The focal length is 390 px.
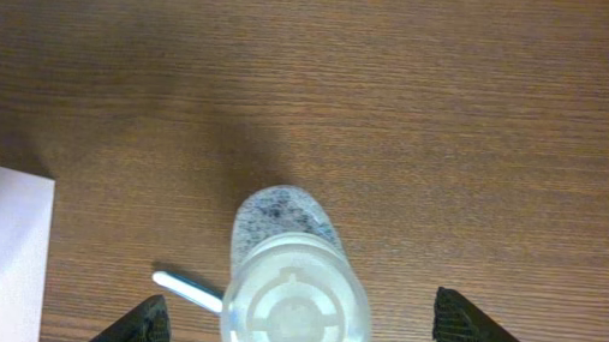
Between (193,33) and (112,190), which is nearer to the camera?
(112,190)

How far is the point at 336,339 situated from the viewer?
3.64 inches

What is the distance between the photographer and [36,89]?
0.879ft

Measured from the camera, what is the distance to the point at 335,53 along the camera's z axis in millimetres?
281

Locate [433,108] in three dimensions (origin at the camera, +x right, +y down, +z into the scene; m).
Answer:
(0.090, -0.044, 0.277)

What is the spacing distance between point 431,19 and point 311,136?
125mm

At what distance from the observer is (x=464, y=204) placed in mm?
265

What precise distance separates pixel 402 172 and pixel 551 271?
0.378ft

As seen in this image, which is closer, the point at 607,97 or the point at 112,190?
the point at 112,190

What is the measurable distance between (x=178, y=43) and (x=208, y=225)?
0.133 m

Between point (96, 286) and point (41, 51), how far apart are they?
17.4 centimetres

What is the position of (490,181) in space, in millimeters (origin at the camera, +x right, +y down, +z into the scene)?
(126, 7, 268)

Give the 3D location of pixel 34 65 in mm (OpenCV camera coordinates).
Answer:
(-195, -76, 271)

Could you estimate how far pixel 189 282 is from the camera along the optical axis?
245 millimetres

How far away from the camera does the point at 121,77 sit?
0.272 metres

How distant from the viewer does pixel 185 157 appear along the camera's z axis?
0.263 m

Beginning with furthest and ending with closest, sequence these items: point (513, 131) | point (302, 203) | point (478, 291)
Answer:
point (513, 131) → point (478, 291) → point (302, 203)

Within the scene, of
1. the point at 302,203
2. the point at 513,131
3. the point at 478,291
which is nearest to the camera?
the point at 302,203

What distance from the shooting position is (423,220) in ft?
0.859

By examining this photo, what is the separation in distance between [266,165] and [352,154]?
2.34 inches

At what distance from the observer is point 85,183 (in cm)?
25.8

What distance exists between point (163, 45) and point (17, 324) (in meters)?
0.201
